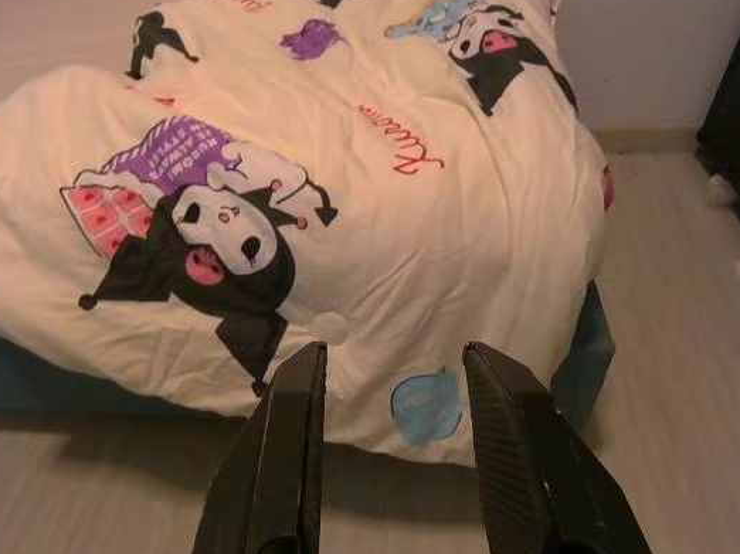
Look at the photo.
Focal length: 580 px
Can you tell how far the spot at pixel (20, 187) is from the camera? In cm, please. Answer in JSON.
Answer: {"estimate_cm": 55.6}
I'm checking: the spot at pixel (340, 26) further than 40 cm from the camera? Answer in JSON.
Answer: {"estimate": true}
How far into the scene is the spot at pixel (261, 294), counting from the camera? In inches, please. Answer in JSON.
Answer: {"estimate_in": 21.8}
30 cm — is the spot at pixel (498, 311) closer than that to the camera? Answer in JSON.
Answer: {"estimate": false}
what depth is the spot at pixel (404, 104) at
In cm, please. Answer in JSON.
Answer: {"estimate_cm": 63.4}
